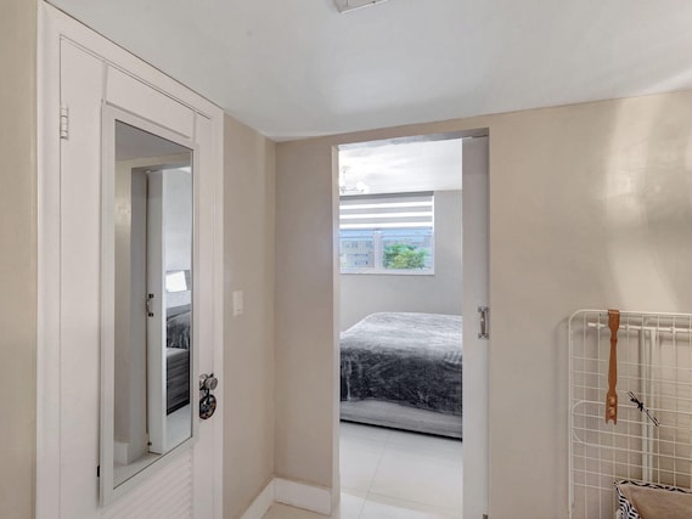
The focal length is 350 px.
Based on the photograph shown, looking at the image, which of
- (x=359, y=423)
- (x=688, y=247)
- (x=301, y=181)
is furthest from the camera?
(x=359, y=423)

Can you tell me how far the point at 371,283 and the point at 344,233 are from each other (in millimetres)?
884

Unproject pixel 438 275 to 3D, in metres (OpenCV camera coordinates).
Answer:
(1.29, 0.22, 4.91)

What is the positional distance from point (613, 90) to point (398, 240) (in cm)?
374

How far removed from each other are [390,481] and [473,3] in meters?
2.52

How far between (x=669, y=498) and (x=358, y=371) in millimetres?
1951

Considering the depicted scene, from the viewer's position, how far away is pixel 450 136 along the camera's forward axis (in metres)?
1.86

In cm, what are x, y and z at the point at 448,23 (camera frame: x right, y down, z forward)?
(30, -70, 104)

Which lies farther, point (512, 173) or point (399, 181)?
point (399, 181)

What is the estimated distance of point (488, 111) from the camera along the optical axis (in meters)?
1.68

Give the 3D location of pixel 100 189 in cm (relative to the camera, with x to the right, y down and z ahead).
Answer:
(-78, -22, 109)

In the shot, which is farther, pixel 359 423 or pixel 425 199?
pixel 425 199

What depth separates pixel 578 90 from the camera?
4.84ft

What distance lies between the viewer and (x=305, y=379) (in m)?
2.07

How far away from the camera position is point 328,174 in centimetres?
202

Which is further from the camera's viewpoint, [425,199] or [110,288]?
[425,199]

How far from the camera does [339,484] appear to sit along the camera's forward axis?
7.12ft

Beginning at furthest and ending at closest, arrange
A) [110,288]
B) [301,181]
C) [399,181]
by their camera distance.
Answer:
1. [399,181]
2. [301,181]
3. [110,288]

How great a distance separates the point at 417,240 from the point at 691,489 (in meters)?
3.85

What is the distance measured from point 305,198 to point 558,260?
4.42 feet

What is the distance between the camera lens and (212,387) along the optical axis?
5.12 ft

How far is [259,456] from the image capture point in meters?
1.99

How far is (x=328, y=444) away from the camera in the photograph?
79.3 inches
